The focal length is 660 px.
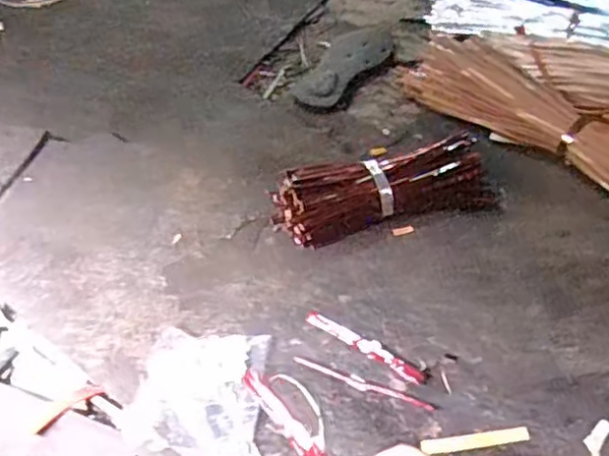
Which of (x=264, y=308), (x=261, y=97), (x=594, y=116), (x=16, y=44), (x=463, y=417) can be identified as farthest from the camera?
(x=16, y=44)

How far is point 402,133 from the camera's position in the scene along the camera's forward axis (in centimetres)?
92.9

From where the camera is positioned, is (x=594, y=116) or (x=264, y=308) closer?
(x=264, y=308)

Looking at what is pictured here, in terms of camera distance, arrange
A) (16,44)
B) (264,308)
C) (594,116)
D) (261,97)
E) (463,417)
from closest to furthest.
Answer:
1. (463,417)
2. (264,308)
3. (594,116)
4. (261,97)
5. (16,44)

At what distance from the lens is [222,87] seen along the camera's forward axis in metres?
0.994

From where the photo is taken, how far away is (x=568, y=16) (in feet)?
3.210

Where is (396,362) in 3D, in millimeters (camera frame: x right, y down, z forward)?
(93, 136, 663)

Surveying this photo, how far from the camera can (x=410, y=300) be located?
2.359 feet

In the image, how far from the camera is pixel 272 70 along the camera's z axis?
3.377 feet

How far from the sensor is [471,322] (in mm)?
684

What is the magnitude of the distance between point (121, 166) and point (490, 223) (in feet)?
1.554

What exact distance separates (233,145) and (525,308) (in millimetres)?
433

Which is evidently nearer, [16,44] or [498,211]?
[498,211]

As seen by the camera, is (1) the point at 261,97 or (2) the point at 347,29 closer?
(1) the point at 261,97

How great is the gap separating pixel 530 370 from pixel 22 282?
1.853ft

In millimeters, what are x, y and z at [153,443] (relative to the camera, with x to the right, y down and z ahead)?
(-141, 203, 622)

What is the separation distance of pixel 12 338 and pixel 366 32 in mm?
716

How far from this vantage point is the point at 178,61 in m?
1.042

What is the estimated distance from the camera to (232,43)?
1.081 m

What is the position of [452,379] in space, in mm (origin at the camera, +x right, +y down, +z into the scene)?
(147, 151, 653)

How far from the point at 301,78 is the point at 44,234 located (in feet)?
1.449

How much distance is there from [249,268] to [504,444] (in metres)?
0.337

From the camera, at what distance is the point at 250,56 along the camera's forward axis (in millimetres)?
1056
